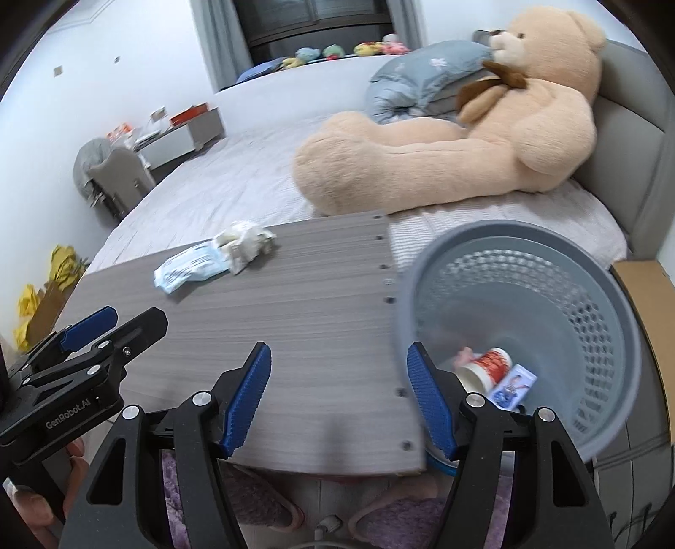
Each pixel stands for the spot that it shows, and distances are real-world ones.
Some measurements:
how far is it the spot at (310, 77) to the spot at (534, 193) Approx. 59.4 in.
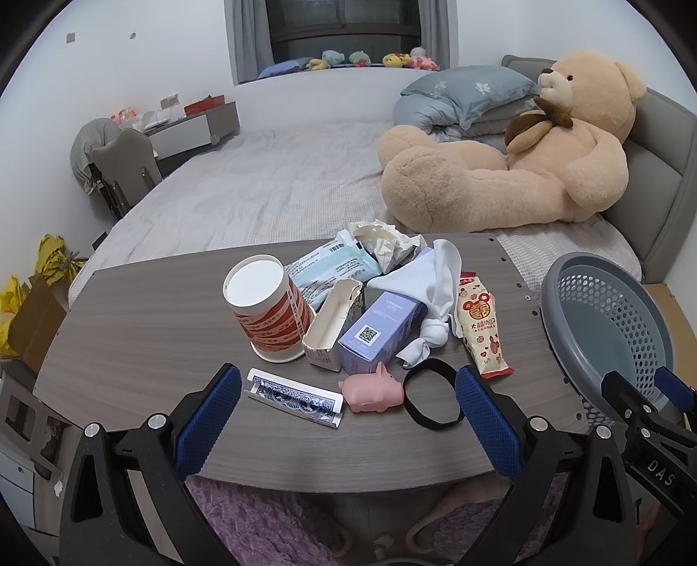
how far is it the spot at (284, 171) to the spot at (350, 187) Approx. 11.8 in.
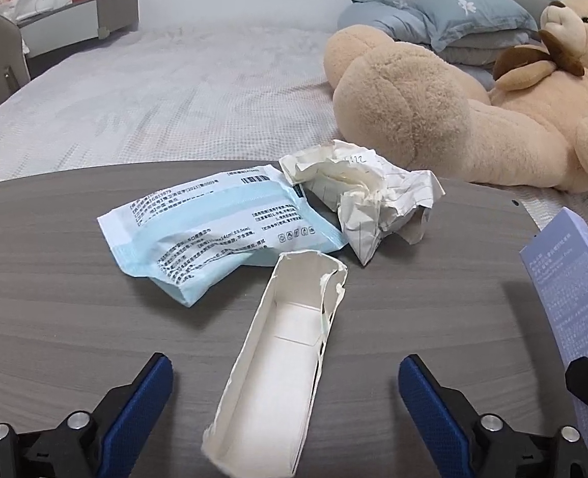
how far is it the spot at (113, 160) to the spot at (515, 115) Approx. 26.5 in.
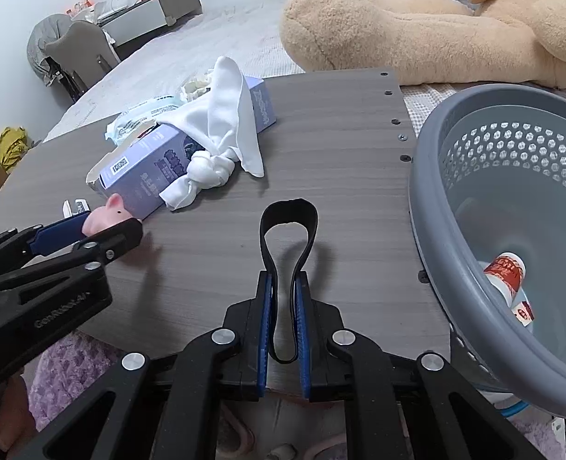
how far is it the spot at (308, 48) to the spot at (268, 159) Approx. 10.0 in.
